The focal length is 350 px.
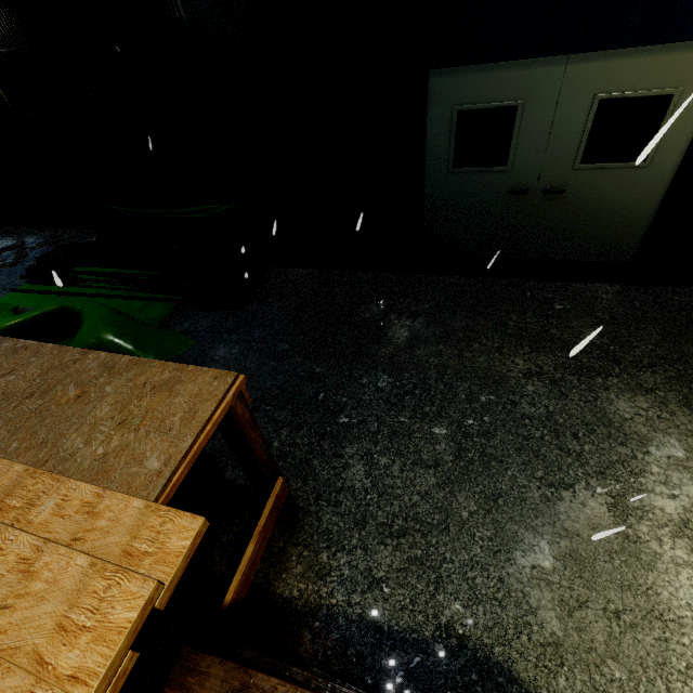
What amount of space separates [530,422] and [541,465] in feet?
1.48

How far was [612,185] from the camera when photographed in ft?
14.7

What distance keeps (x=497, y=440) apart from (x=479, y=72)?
4.22 meters

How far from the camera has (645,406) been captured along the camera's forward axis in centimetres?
342

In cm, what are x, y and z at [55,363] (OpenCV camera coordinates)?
(-178, 10, 212)

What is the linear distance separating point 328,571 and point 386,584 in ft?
1.46

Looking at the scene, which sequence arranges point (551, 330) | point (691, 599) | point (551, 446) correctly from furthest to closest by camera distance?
point (551, 330) → point (551, 446) → point (691, 599)

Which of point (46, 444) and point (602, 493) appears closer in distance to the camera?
point (46, 444)

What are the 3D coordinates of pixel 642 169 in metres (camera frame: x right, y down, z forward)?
(3.66, -2.19, 4.29)

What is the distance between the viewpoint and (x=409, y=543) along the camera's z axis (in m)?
2.76

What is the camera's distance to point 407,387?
3.94 meters

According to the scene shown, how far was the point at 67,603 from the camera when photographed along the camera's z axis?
1.07m

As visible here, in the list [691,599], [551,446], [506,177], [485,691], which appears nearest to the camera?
[485,691]

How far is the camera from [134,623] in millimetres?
1024

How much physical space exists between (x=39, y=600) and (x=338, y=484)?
233 centimetres

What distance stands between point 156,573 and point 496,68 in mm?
5468

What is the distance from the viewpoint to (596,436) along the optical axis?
3242 millimetres

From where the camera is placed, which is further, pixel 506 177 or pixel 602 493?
pixel 506 177

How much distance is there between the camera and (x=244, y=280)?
572cm

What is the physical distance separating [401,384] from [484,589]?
2.01m

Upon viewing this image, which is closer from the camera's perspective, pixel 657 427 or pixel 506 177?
pixel 657 427

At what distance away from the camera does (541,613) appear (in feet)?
7.72

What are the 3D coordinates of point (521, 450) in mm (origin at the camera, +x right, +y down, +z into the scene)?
(1626, 972, 3223)
